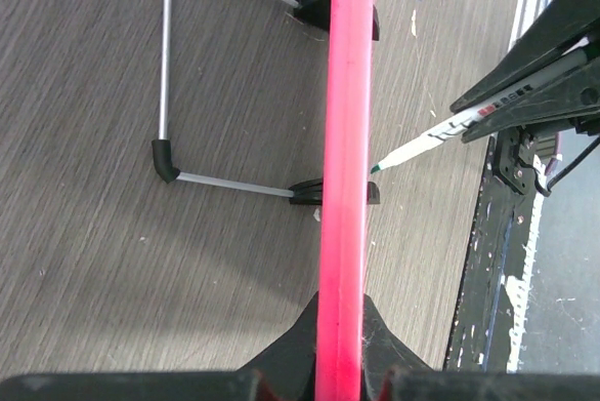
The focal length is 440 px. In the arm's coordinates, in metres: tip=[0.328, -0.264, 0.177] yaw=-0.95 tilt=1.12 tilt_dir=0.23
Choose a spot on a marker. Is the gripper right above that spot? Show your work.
Marker: at (453, 127)
Spot straight below the gripper: (181, 301)
Offset right in the image ≈ 0.102 m
Offset up in the image ≈ 0.096 m
Image right, in the arm's axes = (cos(yaw), sin(yaw)) = (cos(-0.95), sin(-0.95)) = (0.582, -0.813)
Image up, in the arm's axes = (-sin(yaw), cos(yaw)) = (0.813, 0.582)
Move = offset right * image right + offset up * image up = 0.102 * (0.582, -0.813) + 0.096 * (0.813, 0.582) = (0.137, -0.027) m
Goal = tip + move = (0.328, -0.264) + (0.137, -0.027) = (0.465, -0.291) m
Length of the move = sqrt(0.137^2 + (-0.027)^2) = 0.140 m
Lined up (within 0.02 m)? 0.140 >= 0.02, so no
